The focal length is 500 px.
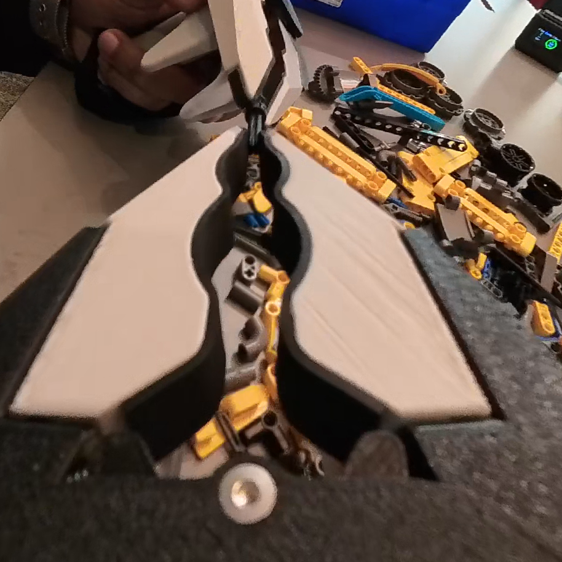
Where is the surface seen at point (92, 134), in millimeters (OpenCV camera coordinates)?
(-108, -86, 266)

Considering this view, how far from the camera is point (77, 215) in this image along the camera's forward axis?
234 mm

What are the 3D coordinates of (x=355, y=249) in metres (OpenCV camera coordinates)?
(0.013, -0.007, 0.092)

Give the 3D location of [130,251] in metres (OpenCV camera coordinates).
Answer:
(-0.028, -0.007, 0.090)

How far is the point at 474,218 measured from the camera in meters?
0.336

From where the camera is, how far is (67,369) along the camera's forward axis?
72 millimetres

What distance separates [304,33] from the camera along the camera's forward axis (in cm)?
44.1

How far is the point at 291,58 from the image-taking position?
8.56 inches

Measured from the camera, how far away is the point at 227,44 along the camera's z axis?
0.541 feet

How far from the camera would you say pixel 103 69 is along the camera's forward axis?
253mm

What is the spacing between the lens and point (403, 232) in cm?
9.7

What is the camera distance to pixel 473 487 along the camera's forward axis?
6.4 centimetres
